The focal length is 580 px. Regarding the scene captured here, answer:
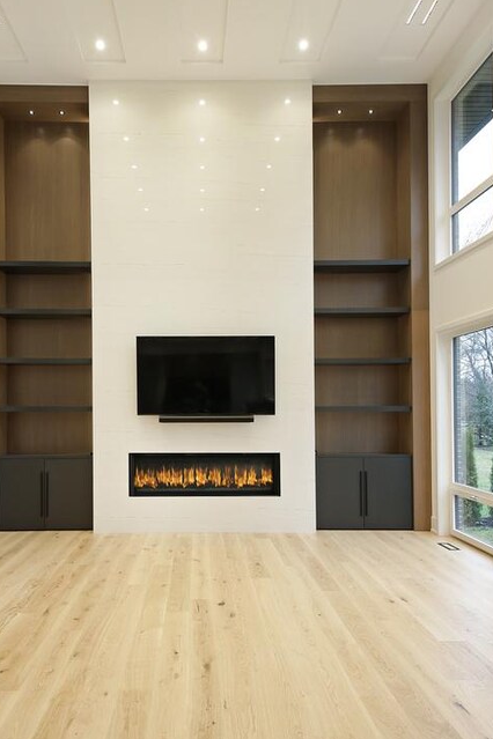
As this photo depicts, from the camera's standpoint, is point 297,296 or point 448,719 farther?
point 297,296

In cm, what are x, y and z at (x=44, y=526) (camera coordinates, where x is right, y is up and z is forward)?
(-198, -155, 544)

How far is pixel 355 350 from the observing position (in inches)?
245

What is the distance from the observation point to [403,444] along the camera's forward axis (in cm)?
599

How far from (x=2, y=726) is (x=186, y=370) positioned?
12.7ft

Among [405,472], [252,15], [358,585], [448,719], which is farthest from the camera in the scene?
[405,472]

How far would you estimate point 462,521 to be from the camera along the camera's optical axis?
17.5ft

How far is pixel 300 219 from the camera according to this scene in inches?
230

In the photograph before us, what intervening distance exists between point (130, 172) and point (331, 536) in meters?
4.00

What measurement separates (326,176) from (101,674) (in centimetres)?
538

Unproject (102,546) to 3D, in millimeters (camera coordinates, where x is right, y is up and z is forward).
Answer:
(-1262, -1553, 4880)

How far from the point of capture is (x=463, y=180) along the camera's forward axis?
5531mm

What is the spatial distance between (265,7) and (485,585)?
4597mm

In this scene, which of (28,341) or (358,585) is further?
(28,341)

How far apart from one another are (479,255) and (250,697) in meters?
3.88

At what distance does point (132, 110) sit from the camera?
5.76 m

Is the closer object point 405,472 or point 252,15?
point 252,15

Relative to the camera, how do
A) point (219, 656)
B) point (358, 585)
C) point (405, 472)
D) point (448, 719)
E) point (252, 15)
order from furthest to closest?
point (405, 472) → point (252, 15) → point (358, 585) → point (219, 656) → point (448, 719)

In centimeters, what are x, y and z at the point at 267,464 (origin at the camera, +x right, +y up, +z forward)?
(21, -95, 571)

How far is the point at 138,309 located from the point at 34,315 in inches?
44.2

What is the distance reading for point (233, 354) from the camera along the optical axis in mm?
5612

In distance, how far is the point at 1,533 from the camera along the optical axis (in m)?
5.31

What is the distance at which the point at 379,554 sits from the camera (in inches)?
186
